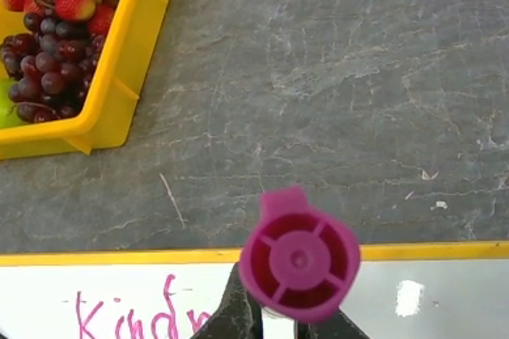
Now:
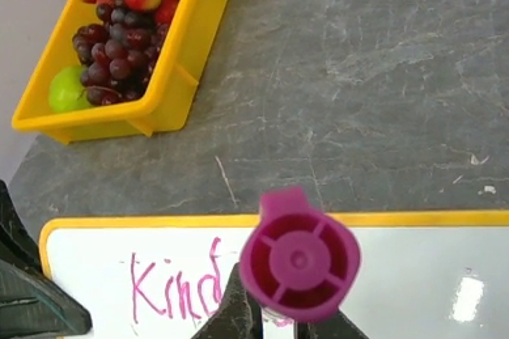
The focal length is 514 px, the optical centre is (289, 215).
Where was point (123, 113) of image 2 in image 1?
[59, 130]
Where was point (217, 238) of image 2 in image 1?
[171, 275]
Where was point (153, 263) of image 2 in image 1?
[101, 302]
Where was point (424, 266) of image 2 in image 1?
[390, 300]
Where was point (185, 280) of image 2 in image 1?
[137, 319]
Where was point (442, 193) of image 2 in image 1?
[395, 209]
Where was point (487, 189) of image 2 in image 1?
[438, 204]
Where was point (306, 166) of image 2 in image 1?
[256, 184]
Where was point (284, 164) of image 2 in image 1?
[233, 181]
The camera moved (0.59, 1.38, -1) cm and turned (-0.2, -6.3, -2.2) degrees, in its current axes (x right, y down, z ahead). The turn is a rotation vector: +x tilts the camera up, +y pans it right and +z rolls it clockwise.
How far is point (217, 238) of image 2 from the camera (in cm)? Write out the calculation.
In image 1: (171, 275)
Lens distortion: small
Corrected for the turn = (171, 275) rotated by (0.2, 6.3, 2.2) degrees = (227, 269)
Disparity in y = 269 - 238 = 31 px
Pixels from centre = 269 - 215 = 54 px
Depth = (focal length · move down - pixels from centre · move ahead) / disparity = (514 · 1.38 - 54 · (-1)) / 31 = (709.32 - (-54)) / 31 = 763.32 / 31 = 24.6 cm
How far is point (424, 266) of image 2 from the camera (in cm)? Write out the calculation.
In image 1: (390, 300)
Lens distortion: small
Corrected for the turn = (390, 300) rotated by (0.2, 6.3, 2.2) degrees = (447, 306)
Disparity in y = 306 - 266 = 40 px
Pixels from centre = 306 - 215 = 91 px
Depth = (focal length · move down - pixels from centre · move ahead) / disparity = (514 · 1.38 - 91 · (-1)) / 40 = (709.32 - (-91)) / 40 = 800.32 / 40 = 20.0 cm
